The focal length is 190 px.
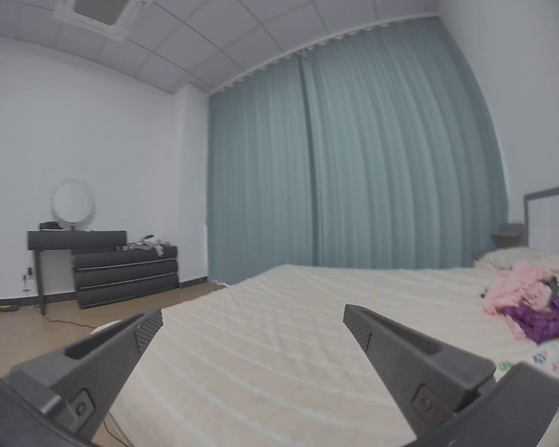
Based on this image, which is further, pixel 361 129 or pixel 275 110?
pixel 275 110

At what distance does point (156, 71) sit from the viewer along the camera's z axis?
183.2 cm

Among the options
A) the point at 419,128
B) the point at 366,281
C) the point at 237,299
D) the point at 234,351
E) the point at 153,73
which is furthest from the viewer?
the point at 153,73

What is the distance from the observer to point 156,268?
1.928 metres

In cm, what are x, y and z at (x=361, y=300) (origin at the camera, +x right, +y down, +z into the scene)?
(37.0, 34.2, 81.6)

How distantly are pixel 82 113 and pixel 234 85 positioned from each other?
204.7cm

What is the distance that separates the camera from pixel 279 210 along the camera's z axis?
6.616ft

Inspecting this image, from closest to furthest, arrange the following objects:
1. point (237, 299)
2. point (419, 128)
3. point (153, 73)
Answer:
point (237, 299) < point (419, 128) < point (153, 73)

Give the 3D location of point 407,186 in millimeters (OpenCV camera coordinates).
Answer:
(1077, -291, 1477)

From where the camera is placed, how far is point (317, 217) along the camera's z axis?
184.9 cm

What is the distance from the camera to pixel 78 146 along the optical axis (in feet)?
4.383

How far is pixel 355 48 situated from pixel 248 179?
1.947m

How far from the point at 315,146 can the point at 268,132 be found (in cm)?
60.9

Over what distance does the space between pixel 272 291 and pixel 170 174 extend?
83.30 inches

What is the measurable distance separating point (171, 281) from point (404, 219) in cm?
251.7

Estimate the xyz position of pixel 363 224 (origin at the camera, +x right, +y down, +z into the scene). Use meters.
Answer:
(0.733, 0.017, 1.653)

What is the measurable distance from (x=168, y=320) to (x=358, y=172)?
68.33 inches

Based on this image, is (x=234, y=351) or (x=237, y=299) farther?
(x=237, y=299)

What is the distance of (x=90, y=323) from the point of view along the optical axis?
3.307 feet

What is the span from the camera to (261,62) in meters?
2.078

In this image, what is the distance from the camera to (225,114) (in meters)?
2.415

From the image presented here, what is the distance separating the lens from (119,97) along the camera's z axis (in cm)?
167.7
